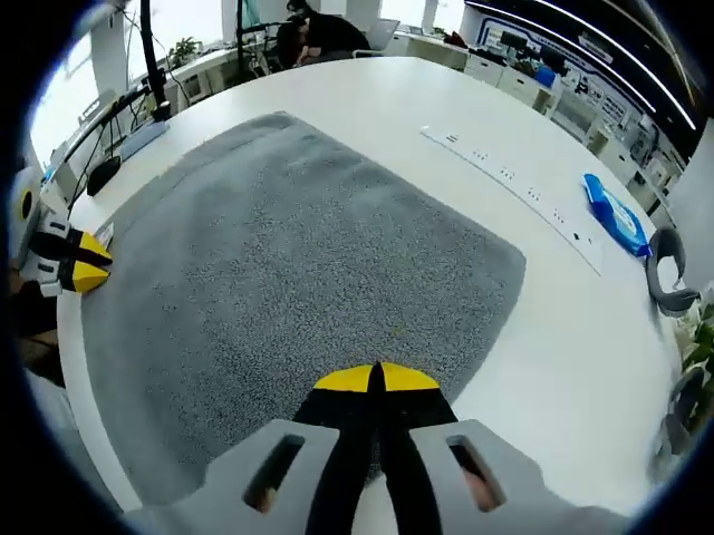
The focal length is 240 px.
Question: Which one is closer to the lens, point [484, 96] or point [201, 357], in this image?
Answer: Checking point [484, 96] against point [201, 357], the one with less depth is point [201, 357].

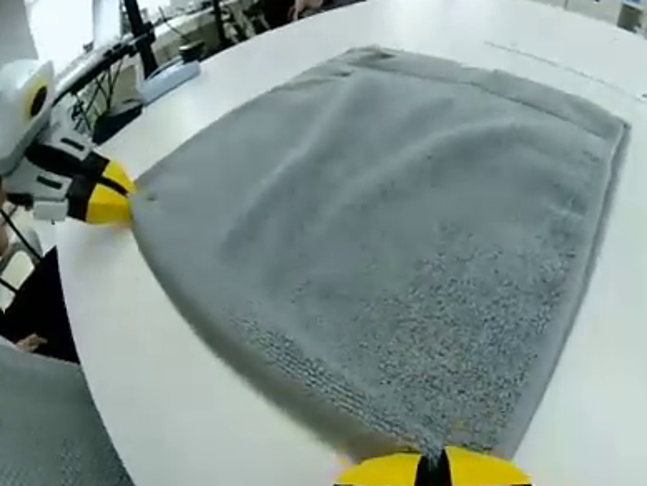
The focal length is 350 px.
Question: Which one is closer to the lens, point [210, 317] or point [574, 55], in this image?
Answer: Checking point [210, 317] against point [574, 55], the one with less depth is point [210, 317].

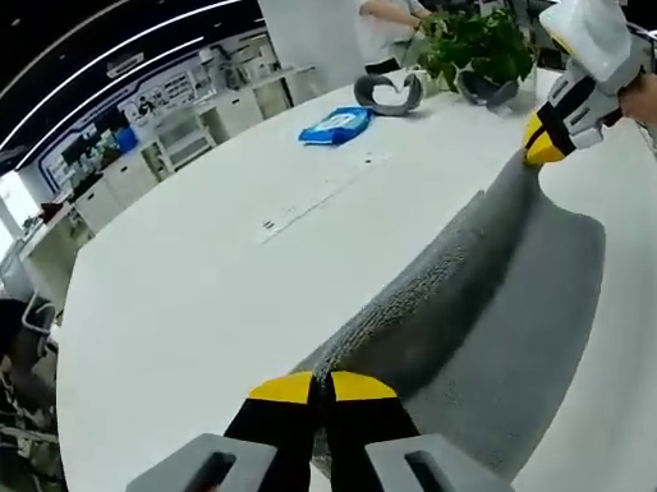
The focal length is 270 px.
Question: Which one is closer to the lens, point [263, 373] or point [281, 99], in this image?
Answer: Checking point [263, 373] against point [281, 99], the one with less depth is point [263, 373].

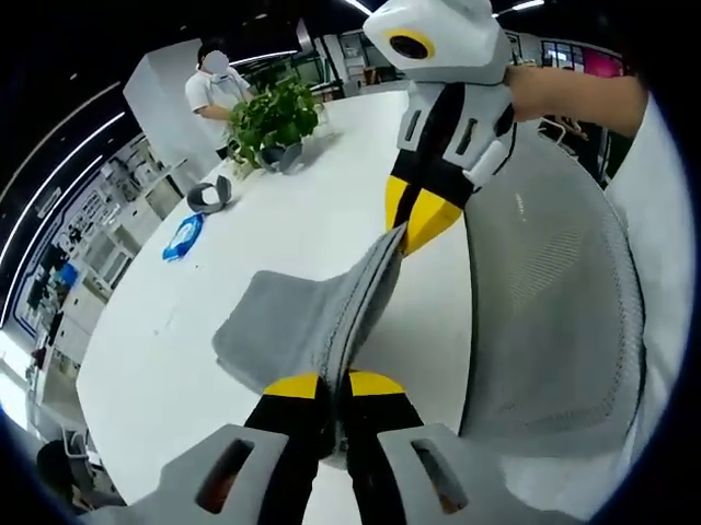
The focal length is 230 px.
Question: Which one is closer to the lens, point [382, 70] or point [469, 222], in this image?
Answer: Checking point [382, 70] against point [469, 222], the one with less depth is point [469, 222].

